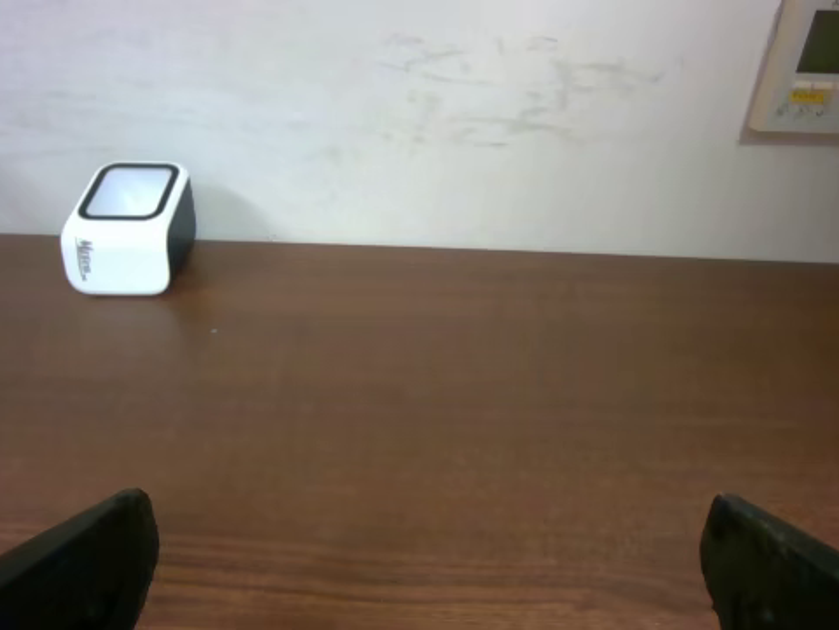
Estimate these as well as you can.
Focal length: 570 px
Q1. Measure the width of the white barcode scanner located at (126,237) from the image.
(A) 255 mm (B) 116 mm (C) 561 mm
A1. B

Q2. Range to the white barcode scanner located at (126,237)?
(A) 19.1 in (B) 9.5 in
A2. A

